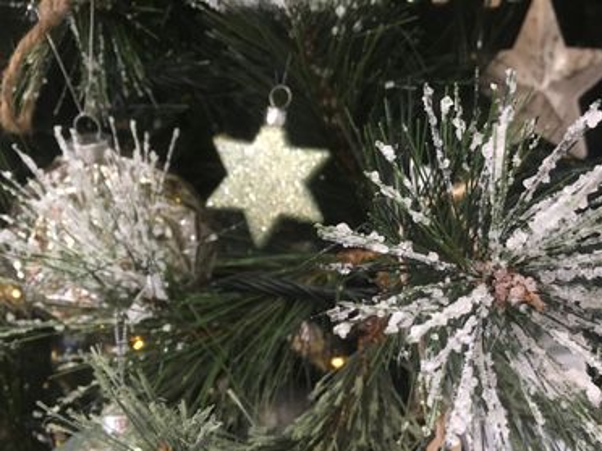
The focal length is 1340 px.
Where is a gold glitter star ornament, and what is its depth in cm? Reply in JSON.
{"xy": [267, 175], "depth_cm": 60.1}
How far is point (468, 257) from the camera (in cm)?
48.1
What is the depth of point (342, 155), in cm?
59.6
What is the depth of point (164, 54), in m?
0.637
